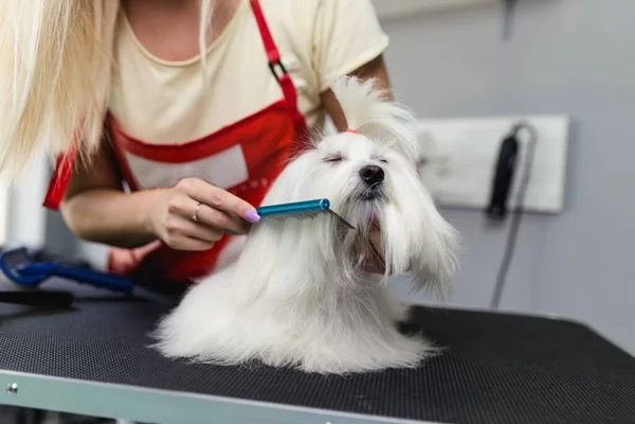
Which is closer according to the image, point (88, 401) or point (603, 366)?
point (88, 401)

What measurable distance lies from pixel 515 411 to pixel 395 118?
0.38 m

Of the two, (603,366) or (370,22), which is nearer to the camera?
(603,366)

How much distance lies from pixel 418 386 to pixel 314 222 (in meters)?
0.21

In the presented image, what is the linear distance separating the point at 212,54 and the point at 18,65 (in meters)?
0.27

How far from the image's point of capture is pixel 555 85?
152 centimetres

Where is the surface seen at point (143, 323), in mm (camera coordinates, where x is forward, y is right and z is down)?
(792, -258, 165)

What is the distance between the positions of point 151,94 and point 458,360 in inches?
23.9

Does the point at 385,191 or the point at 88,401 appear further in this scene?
the point at 385,191

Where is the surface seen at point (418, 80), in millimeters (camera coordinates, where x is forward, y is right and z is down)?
(1725, 326, -425)

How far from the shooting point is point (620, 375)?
68 cm

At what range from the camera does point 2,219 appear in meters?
2.00

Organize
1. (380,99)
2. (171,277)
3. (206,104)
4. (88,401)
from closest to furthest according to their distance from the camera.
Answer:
(88,401) → (380,99) → (206,104) → (171,277)

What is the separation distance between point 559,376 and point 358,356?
9.8 inches

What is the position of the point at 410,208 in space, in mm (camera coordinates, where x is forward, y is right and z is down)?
(612, 106, -4)

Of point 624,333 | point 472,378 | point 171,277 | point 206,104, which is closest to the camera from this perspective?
point 472,378

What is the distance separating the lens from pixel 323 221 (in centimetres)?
62

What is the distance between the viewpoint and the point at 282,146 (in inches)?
34.4

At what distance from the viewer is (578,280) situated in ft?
4.91

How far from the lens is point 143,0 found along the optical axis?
2.90 ft

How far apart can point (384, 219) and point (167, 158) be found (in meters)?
0.43

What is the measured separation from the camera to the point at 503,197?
61.3 inches

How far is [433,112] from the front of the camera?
1706 mm
